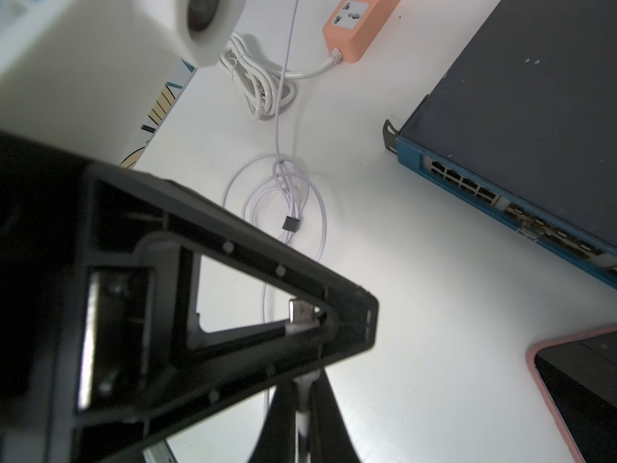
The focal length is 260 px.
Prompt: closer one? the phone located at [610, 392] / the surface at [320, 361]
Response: the surface at [320, 361]

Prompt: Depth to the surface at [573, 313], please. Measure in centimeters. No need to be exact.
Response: about 20 cm

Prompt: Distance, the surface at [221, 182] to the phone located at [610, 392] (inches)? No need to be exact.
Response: about 16 in

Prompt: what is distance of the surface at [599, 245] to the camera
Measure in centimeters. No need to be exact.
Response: about 17 cm

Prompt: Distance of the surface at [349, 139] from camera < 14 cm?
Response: no

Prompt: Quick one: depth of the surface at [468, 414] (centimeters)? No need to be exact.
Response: about 20 cm

